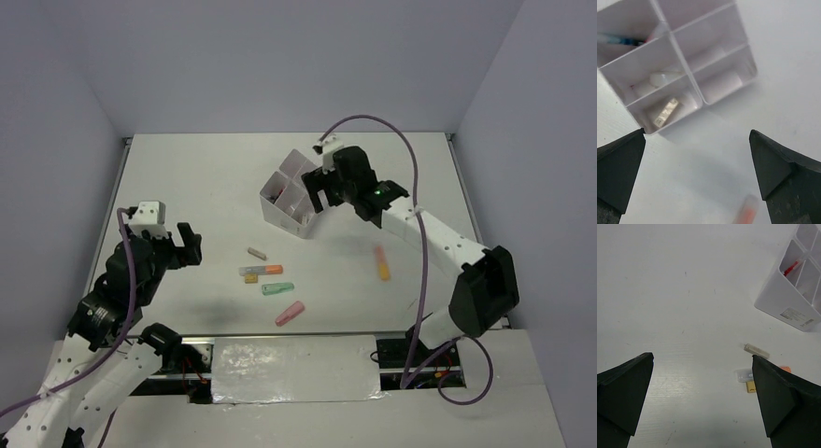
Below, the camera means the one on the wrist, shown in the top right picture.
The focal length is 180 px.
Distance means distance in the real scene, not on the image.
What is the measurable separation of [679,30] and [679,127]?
0.168 m

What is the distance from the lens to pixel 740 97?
34.2 centimetres

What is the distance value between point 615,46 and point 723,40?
0.567ft

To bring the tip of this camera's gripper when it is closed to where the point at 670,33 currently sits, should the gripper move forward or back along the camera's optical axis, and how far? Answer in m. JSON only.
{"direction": "forward", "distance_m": 0.069}

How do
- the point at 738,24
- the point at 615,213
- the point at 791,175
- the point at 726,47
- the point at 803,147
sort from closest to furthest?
the point at 791,175
the point at 615,213
the point at 738,24
the point at 726,47
the point at 803,147

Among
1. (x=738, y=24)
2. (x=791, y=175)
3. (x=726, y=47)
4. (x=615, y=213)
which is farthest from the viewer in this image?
(x=726, y=47)

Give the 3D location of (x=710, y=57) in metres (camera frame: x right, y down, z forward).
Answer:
(0.003, -0.101, 0.335)

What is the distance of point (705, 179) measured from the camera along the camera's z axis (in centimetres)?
32.7

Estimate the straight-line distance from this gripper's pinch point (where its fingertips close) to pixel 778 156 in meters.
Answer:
0.072

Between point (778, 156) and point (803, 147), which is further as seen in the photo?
point (803, 147)

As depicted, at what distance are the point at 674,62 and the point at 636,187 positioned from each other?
229mm

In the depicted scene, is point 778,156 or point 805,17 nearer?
point 778,156

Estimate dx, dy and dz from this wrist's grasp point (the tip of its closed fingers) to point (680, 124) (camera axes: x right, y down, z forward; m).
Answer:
(-0.041, 0.005, 0.179)

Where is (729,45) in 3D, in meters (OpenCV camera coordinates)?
(0.033, -0.107, 0.294)

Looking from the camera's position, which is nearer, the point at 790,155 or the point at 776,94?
the point at 790,155

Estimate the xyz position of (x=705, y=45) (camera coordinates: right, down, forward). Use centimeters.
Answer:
(-0.7, -11.5, 31.5)

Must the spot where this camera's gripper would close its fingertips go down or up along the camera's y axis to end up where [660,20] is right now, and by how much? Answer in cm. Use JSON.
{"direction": "up", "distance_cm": 12.6}

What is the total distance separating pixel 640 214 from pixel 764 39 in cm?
39.1

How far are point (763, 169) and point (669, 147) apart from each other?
0.235m

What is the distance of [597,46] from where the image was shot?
222mm

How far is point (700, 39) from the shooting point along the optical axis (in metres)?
0.278

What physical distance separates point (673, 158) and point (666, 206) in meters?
0.084

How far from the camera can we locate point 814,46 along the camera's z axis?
0.363 metres

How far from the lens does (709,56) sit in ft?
1.098

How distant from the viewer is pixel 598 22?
0.667 feet

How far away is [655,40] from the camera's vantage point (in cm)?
21.8

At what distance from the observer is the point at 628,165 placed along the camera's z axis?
0.117m
